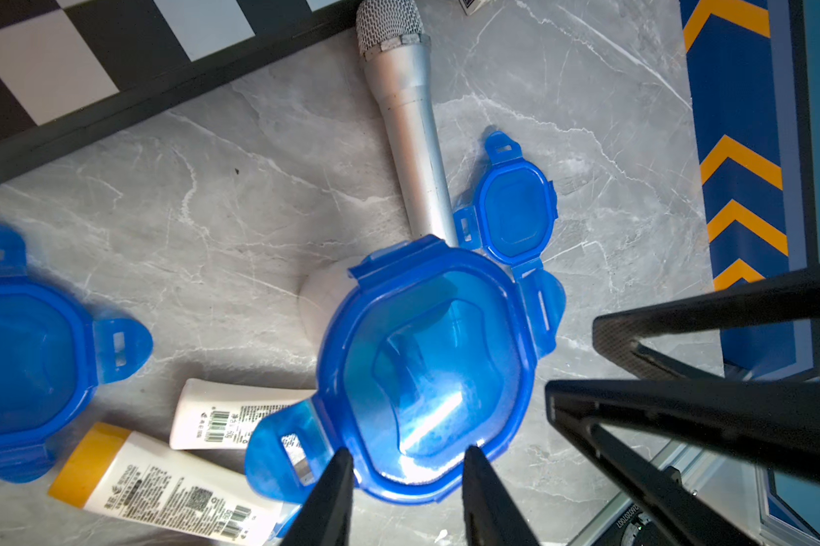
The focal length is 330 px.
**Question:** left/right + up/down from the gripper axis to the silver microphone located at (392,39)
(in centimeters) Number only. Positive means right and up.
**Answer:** (-1.0, 11.8)

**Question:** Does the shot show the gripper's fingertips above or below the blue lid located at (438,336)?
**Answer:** below

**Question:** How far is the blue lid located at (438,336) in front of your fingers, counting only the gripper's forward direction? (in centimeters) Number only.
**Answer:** 3.0

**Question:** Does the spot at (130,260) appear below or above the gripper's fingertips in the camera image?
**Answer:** above

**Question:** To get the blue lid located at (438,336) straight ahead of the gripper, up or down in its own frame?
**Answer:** up

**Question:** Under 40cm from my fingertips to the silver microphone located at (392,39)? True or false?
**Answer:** true

